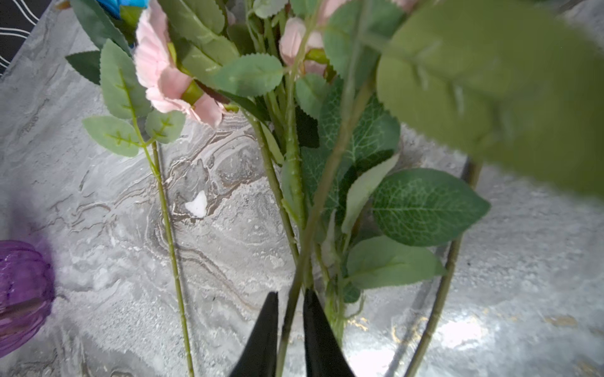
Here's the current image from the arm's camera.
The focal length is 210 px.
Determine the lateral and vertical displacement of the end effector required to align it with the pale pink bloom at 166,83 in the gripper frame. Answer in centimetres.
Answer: 8.2 cm left and 8.2 cm up
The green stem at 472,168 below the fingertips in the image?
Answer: No
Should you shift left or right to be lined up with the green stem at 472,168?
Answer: Right
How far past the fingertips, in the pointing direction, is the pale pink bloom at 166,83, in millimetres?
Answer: Around 83 mm
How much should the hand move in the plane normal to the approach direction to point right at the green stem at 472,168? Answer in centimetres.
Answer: 9.4 cm right and 4.6 cm up
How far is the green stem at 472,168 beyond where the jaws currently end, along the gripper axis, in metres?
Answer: Around 0.042 m
